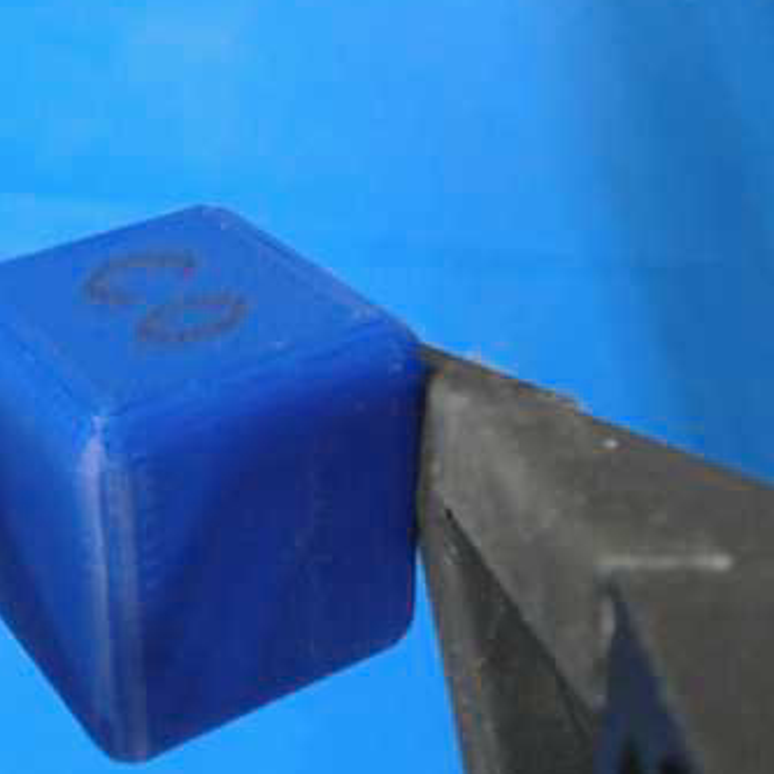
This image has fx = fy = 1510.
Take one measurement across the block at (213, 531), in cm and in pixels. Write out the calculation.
Physical size ~ 5.6 cm
Opposite edges: (127, 227), (263, 705)
Size in the image = sqrt((263 - 127)**2 + (705 - 227)**2) = 497 px
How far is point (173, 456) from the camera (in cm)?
13.9
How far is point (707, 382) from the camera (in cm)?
56.5
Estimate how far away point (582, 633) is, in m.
0.10
